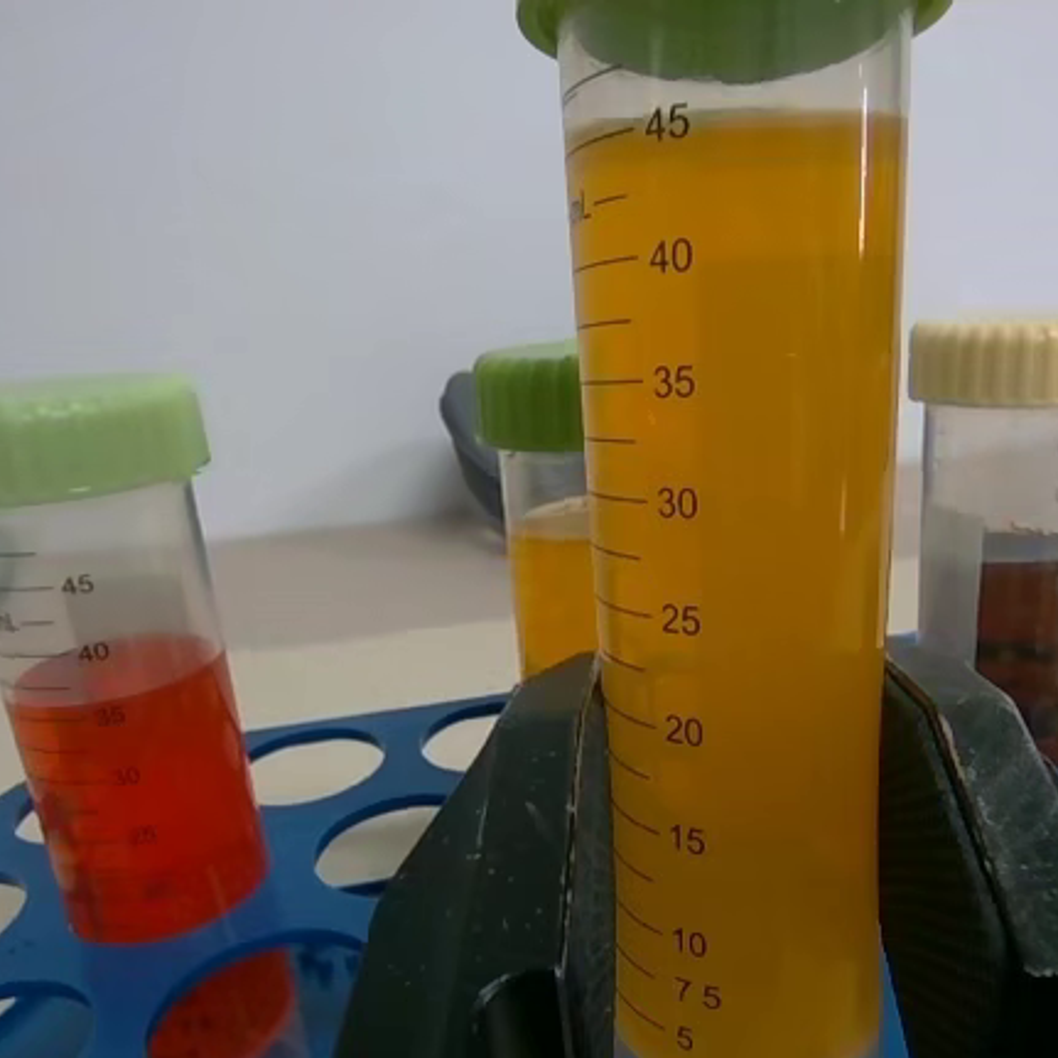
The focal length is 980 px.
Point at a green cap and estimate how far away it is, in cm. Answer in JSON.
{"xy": [62, 440], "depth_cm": 11.8}
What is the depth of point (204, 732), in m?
0.14
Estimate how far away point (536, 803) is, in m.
0.07
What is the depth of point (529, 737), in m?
0.08
